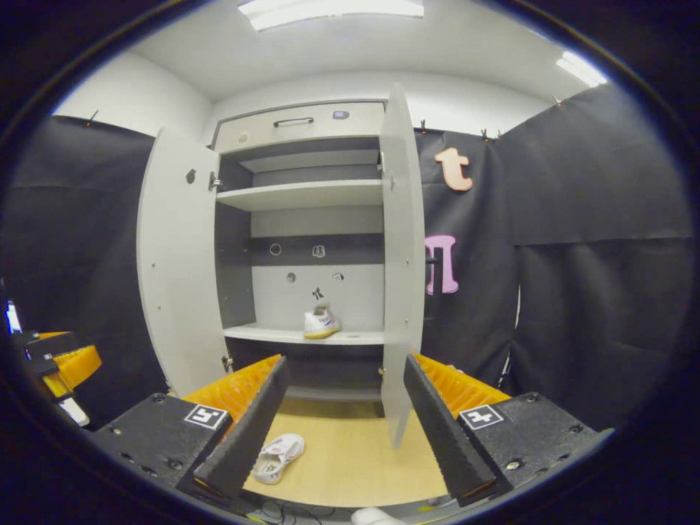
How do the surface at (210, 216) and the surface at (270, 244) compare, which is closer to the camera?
The surface at (210, 216).
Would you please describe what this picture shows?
A fisheye view shows an open gripper with orange and black jaws facing an open cabinet with a shoe on a shelf, another shoe on the wood-coloured floor, and black curtains on both sides.
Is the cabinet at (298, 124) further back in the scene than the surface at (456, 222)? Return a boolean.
False
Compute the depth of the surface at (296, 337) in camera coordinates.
Approximately 58.2 centimeters.
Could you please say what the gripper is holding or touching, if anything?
The gripper's jaws are open and do not appear to be holding anything.
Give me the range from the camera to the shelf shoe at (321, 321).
Approximately 60.5 centimeters.
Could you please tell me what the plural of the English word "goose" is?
Geese
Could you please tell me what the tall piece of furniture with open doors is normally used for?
Storing things
